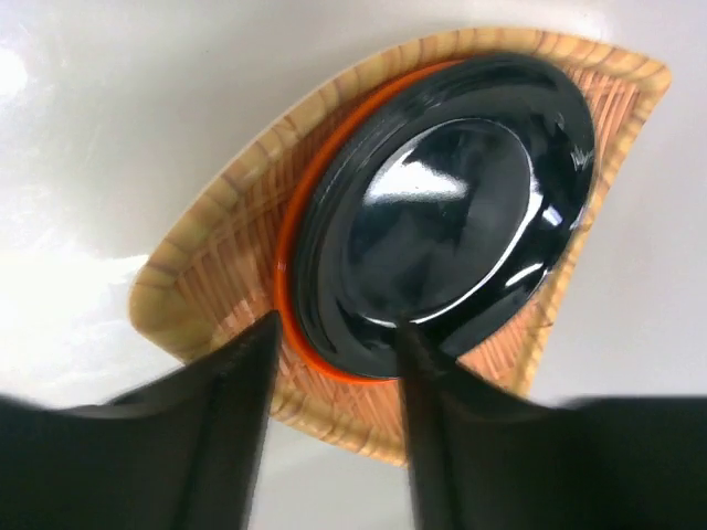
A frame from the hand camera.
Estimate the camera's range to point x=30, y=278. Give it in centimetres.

14.3

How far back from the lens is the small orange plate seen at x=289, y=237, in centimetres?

14.7

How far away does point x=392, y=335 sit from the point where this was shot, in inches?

7.9

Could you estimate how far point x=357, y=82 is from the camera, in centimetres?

13.7

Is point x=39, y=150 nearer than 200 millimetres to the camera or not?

Yep

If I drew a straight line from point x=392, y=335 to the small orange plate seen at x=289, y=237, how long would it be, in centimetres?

7.7

